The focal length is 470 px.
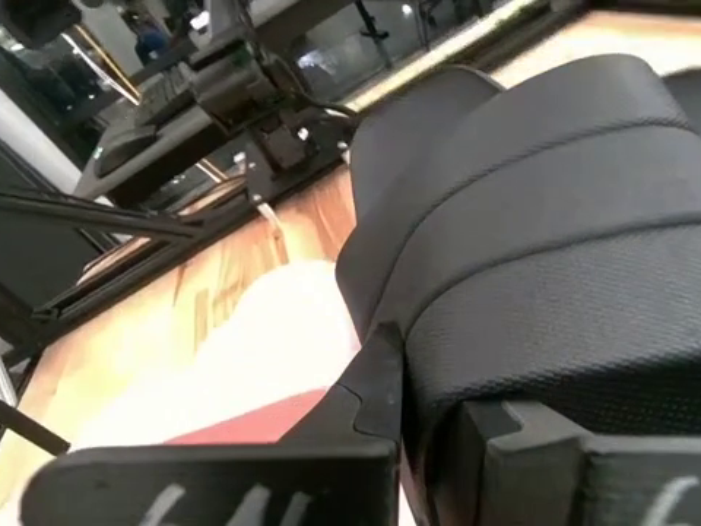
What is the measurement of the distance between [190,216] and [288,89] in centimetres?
18.5

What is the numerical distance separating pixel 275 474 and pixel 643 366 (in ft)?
0.183

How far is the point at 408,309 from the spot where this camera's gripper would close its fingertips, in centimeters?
1.7

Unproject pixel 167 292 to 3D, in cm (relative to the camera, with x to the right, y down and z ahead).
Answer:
(-19.4, 3.2, 51.1)

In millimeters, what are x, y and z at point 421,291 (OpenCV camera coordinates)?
(14, 6, 92)

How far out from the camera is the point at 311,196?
51.2cm

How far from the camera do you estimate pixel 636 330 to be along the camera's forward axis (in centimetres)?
6.8

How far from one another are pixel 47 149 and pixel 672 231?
3.897 metres

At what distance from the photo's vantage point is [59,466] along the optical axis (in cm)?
3.6

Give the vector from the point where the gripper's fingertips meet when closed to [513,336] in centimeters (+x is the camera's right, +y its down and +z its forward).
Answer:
(1.1, -0.7, -3.5)

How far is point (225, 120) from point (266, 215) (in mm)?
105

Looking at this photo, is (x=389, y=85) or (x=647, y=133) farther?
(x=389, y=85)

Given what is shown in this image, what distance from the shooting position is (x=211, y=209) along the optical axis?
57.3 cm

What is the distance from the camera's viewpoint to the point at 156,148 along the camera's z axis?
796 mm

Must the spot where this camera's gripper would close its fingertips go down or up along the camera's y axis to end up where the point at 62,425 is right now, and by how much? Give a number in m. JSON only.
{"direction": "down", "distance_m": 0.122}

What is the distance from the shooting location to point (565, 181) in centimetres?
8.4

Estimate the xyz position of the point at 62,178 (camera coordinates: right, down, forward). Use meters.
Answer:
(-1.994, -0.582, 3.343)

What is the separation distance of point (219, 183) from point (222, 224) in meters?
0.169

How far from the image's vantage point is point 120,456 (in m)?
0.036

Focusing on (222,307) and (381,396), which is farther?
(222,307)

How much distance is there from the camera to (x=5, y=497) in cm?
37.8

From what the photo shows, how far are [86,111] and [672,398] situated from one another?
3.856m

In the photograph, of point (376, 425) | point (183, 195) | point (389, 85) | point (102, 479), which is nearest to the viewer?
point (102, 479)

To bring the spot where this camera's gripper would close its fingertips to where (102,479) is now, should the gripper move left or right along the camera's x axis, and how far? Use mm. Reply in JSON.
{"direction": "left", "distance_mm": 34}

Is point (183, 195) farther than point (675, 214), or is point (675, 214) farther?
point (183, 195)

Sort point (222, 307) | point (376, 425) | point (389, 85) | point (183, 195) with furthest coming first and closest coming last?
point (183, 195)
point (389, 85)
point (222, 307)
point (376, 425)

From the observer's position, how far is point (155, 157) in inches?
31.14
